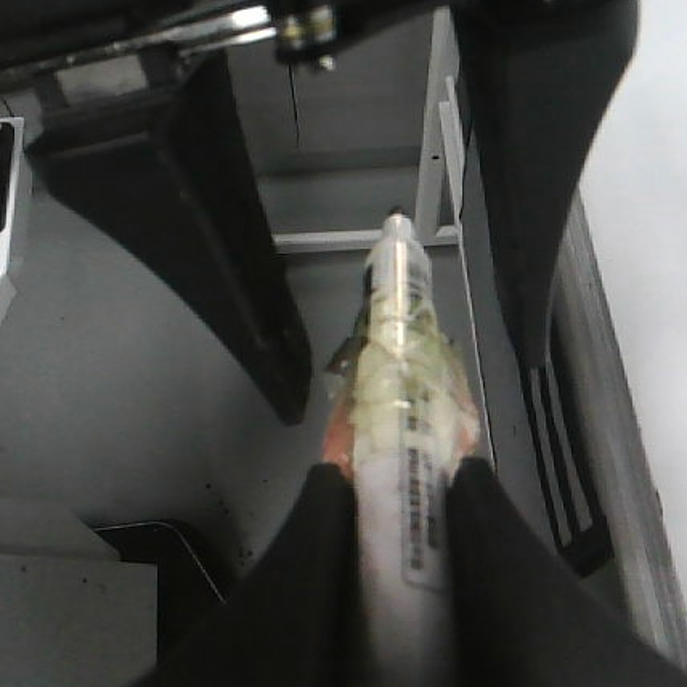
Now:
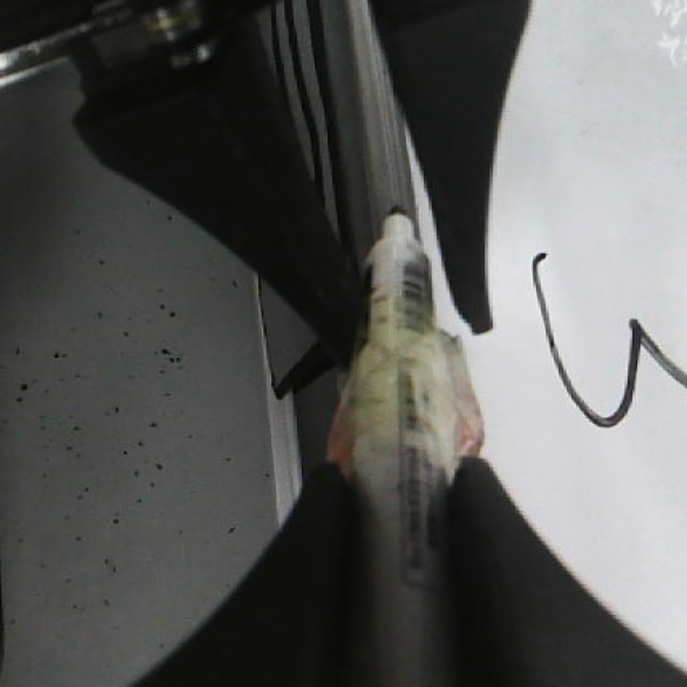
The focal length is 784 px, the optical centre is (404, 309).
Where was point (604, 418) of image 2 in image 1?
out of view
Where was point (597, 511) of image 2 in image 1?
out of view
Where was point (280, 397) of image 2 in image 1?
hidden
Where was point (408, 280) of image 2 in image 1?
moved
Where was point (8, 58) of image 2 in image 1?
moved
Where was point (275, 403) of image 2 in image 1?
hidden
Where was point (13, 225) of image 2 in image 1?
[278, 425]
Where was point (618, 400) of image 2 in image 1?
out of view
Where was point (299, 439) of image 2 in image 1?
hidden
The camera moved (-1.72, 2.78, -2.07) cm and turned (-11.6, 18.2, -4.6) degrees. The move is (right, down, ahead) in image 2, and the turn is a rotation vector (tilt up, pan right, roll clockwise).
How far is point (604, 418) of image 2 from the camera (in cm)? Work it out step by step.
Match in image 1: out of view, so can't triangulate
Depth by eye ≈ 27.3 cm
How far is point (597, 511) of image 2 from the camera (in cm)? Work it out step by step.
Match in image 1: out of view, so can't triangulate
Depth by eye ≈ 27.2 cm
